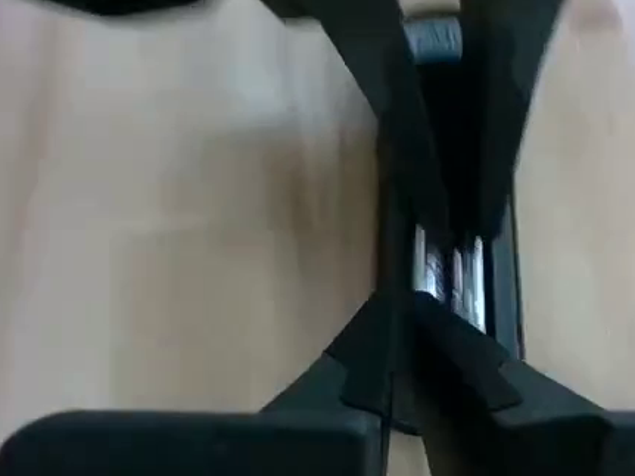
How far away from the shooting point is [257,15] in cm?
20.2

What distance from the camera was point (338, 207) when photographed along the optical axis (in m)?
0.166

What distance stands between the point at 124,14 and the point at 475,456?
11.8cm

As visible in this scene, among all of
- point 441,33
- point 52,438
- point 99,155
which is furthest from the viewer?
point 99,155

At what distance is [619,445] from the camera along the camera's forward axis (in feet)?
0.112

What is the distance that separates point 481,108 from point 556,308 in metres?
0.070

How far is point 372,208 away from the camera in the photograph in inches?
6.46

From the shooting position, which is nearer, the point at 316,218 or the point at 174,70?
the point at 316,218

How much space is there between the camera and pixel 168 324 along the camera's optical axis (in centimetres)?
16.0

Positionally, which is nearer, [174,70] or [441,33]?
[441,33]

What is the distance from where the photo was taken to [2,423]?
15.6 centimetres

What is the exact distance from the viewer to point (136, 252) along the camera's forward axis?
17.0cm

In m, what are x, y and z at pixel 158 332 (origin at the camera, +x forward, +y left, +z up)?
(0.159, 0.051, -0.030)

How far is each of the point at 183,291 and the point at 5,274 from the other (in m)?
0.064

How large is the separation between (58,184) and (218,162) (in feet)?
0.196

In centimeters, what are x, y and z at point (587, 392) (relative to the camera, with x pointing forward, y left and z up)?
(13.5, -8.0, -4.6)

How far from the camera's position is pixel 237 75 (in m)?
0.192

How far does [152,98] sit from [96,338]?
9.3 centimetres

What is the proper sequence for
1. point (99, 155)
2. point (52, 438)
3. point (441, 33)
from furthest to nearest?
point (99, 155) → point (441, 33) → point (52, 438)

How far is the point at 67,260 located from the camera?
173 mm

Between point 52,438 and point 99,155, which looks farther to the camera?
point 99,155

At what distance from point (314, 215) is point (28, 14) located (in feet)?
0.530

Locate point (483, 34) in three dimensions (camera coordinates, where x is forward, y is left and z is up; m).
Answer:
(0.111, -0.040, 0.049)
